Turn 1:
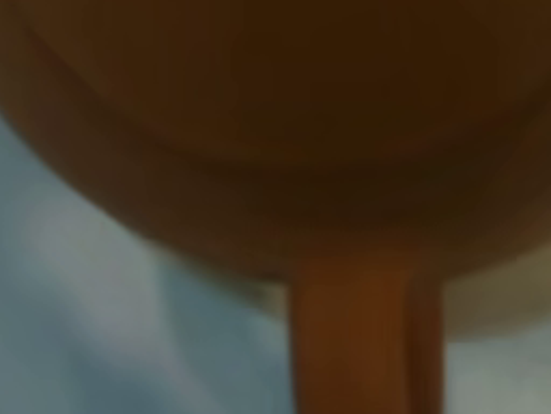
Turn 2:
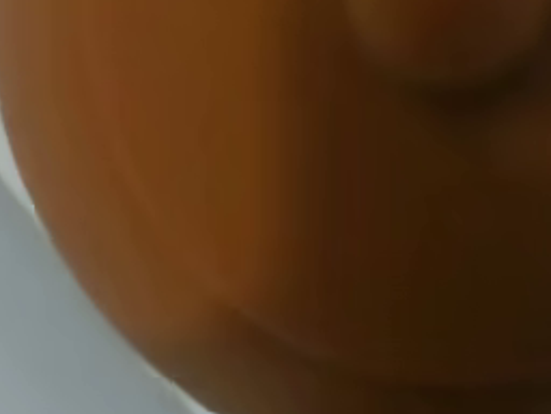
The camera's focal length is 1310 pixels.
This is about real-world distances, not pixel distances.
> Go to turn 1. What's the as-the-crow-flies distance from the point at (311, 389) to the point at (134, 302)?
6.7 cm
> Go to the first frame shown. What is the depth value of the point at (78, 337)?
18.4 cm
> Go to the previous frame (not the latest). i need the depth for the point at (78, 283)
18.3 cm
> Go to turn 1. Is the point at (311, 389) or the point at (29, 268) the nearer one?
The point at (311, 389)
